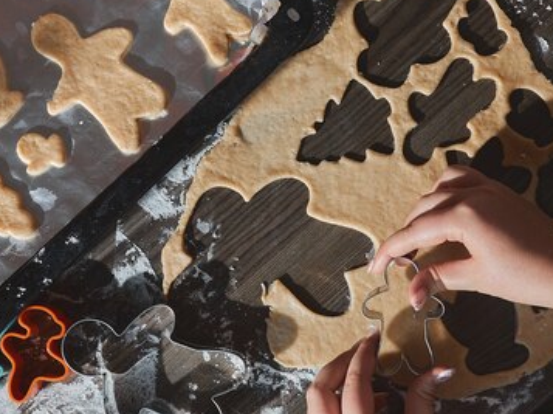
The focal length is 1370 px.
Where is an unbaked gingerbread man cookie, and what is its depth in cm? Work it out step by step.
Position in the image: (98, 78)
Edges: (41, 17), (140, 146)
Size in the image = √((140 − 41)² + (146 − 17)²) = 163 px
Actual size ≈ 12.3 cm
Distance from the camera = focal length × actual size ÷ size in the image = 1370 × 12.3 ÷ 163 = 103.4 cm
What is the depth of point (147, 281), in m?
1.071
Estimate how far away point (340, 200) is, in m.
1.068
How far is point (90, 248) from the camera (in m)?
1.054
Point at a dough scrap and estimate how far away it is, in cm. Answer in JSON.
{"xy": [395, 177], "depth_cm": 106.8}
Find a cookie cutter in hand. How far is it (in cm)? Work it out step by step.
Position in the image: (415, 315)
Edges: (394, 259), (414, 374)
Size in the image = √((414 − 394)² + (374 − 259)²) = 117 px
Actual size ≈ 9.1 cm
Distance from the camera = focal length × actual size ÷ size in the image = 1370 × 9.1 ÷ 117 = 106.6 cm
